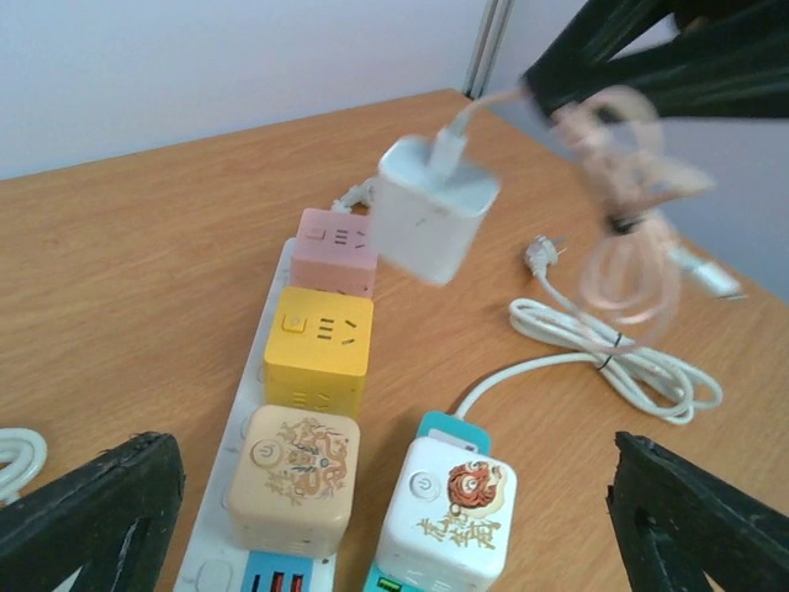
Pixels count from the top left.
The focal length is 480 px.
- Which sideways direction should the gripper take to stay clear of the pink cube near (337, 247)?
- Right
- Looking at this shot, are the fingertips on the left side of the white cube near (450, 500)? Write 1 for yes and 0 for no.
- 1
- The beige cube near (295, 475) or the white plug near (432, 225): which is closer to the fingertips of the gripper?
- The white plug
